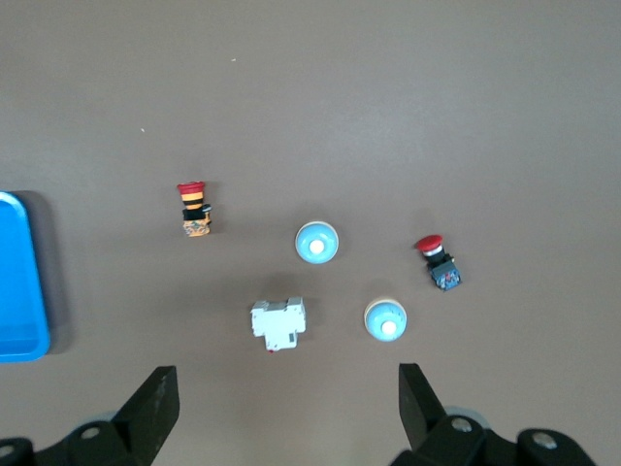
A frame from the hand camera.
Q1. How far does pixel column 316, row 116 lie from the point of view of this shot (centimetres)? Roughly is fine.
A1. Approximately 54 centimeters.

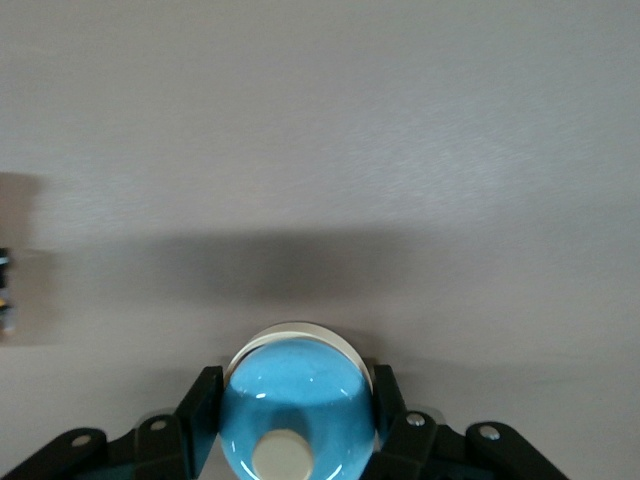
Q2. How far does pixel column 181, row 379 lie from the point of view of this shot (centimetres)? Roughly is fine.
A2. Approximately 17 centimeters.

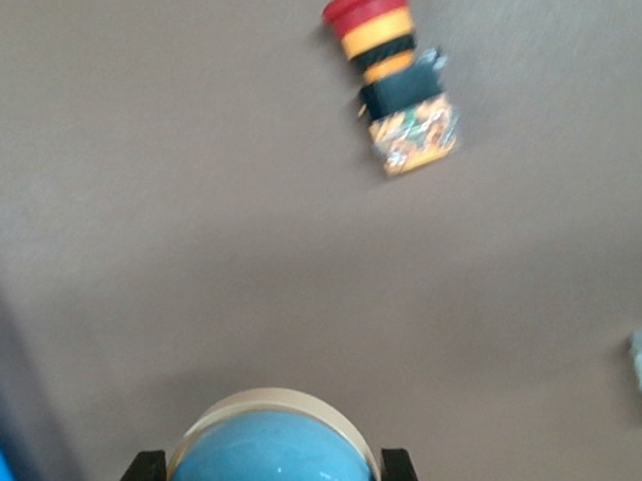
Q3. How far does pixel column 379, row 398 lie from the point of view of this shot (centimetres)? Roughly is fine.
A3. Approximately 29 centimeters.

